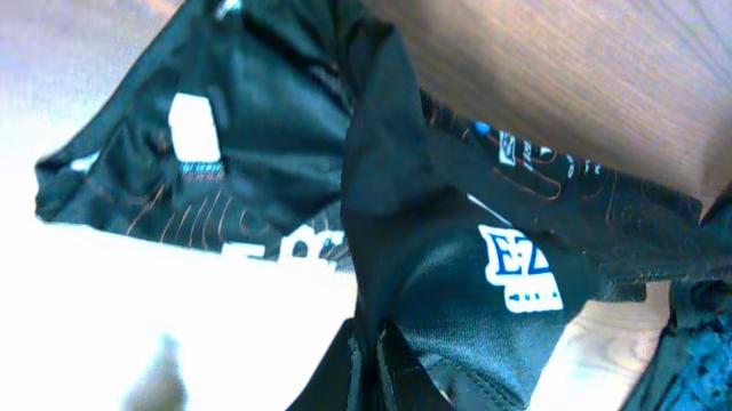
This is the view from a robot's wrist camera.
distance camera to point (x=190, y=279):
11.7 in
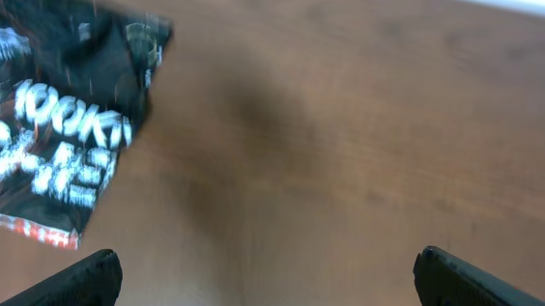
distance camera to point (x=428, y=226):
13.5 in
